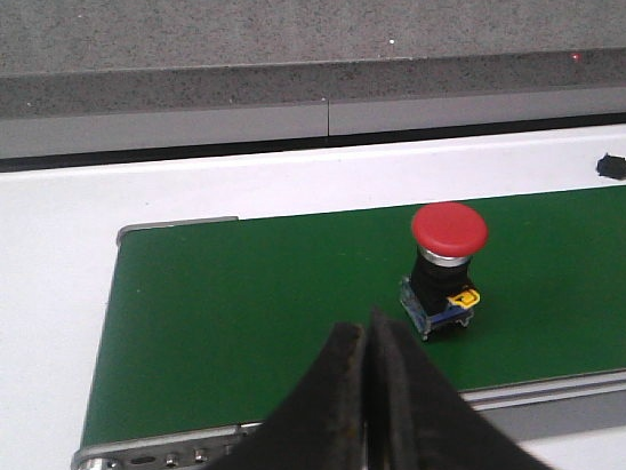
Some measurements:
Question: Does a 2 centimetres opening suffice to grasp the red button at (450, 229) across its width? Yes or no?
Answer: no

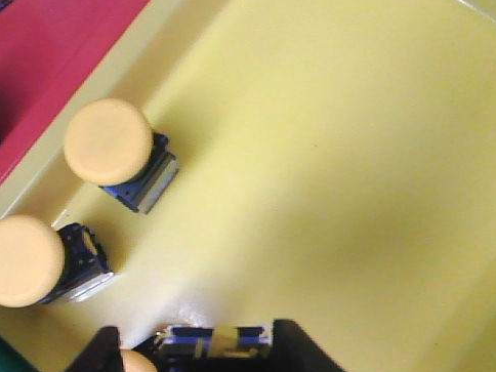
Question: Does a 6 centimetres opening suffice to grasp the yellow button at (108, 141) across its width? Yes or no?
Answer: yes

